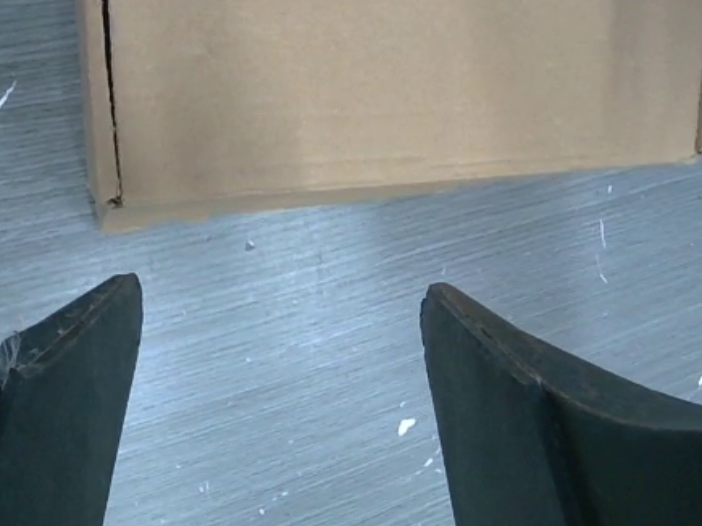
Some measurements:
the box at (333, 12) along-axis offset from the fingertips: 9.7 cm.
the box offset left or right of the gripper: Right 1.7 cm.
